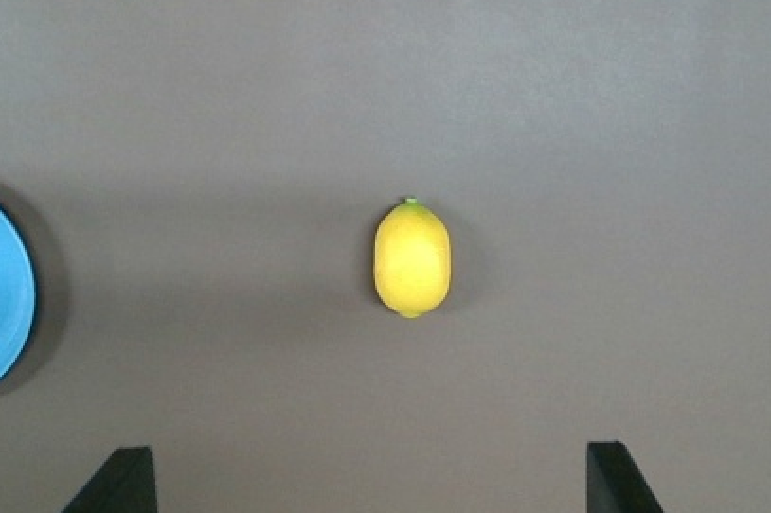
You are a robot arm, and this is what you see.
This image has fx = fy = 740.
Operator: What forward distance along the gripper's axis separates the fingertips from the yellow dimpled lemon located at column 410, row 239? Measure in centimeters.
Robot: 38.6 centimeters
